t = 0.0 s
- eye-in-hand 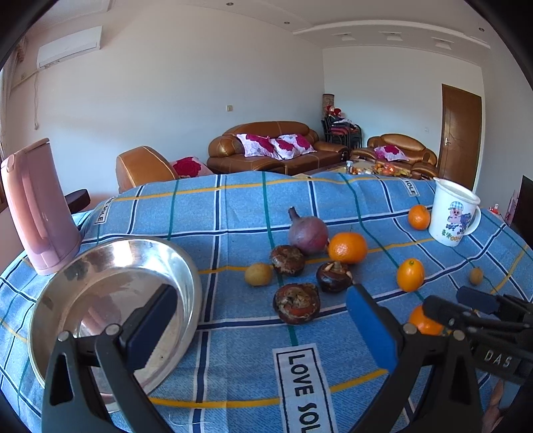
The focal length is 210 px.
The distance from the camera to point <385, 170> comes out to 162 cm.
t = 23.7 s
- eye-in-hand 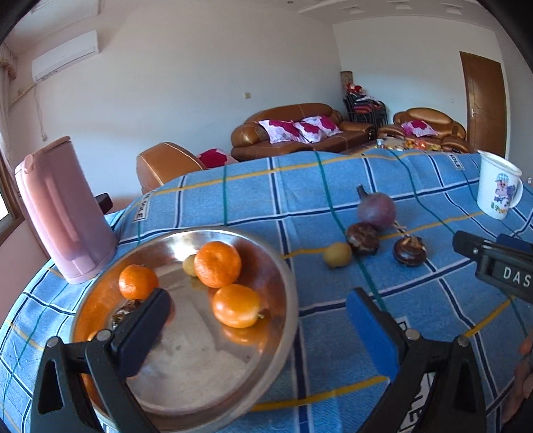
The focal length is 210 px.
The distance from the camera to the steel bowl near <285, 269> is 17 cm.
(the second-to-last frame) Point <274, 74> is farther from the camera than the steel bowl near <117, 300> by 252 cm.
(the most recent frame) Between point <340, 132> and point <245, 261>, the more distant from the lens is point <340, 132>.
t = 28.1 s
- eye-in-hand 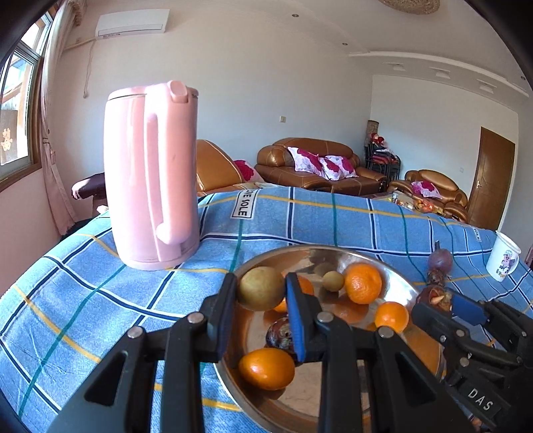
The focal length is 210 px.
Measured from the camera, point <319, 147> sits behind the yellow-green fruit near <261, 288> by 270 cm.
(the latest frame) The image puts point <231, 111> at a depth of 217 cm.
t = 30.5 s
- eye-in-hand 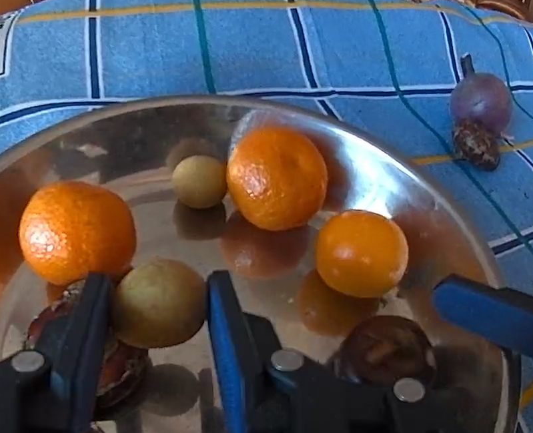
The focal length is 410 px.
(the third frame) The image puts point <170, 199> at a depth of 16 cm.
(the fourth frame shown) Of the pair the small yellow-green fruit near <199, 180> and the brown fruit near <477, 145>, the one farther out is the brown fruit.
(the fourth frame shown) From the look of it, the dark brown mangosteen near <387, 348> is 14 cm from the camera.
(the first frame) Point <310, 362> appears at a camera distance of 14 cm.
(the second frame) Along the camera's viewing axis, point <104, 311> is 17 cm out.
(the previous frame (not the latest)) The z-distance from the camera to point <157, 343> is 6 cm.
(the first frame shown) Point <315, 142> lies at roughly 331 cm from the camera.
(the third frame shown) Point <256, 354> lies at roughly 13 cm from the camera.
